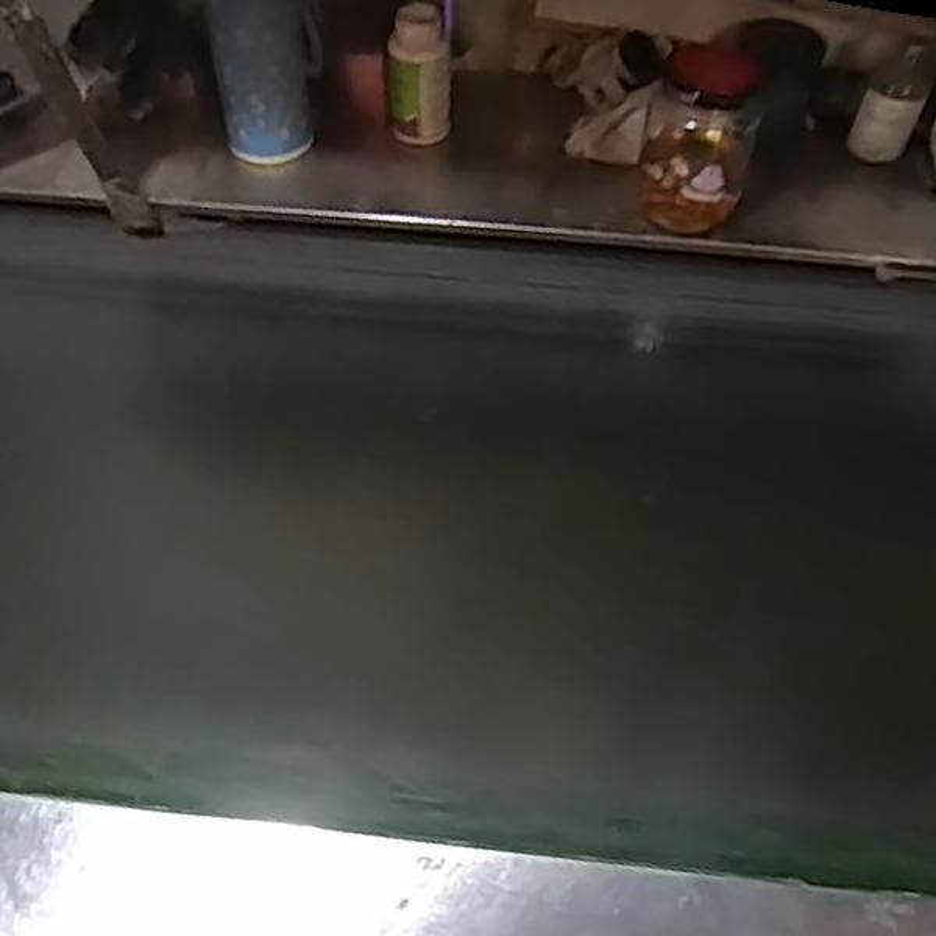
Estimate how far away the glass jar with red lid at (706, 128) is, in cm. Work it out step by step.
Opposite edges: (725, 45), (678, 235)
Actual size ≈ 14.7 cm
Apparent size = √((725 - 678)² + (235 - 45)²) = 196 px
Focal length ≈ 980 px
Depth = focal length × actual size / apparent size = 980 × 14.7 / 196 = 73.5 cm
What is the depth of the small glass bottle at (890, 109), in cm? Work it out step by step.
Opposite edges: (921, 41), (865, 162)
Actual size ≈ 11.0 cm
Apparent size = √((921 - 865)² + (162 - 41)²) = 133 px
Depth = focal length × actual size / apparent size = 980 × 11.0 / 133 = 81.1 cm
